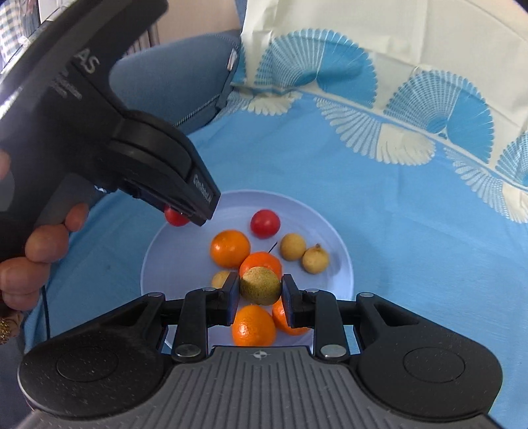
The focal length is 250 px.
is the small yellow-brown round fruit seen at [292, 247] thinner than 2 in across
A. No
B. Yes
B
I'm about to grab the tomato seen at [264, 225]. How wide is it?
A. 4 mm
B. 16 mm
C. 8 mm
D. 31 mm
D
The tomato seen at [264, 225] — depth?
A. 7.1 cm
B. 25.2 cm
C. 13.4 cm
B
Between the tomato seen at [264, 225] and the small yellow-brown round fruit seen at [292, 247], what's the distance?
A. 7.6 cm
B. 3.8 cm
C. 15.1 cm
B
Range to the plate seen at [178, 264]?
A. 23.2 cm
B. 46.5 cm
A
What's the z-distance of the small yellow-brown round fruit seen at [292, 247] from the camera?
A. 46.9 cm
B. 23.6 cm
B
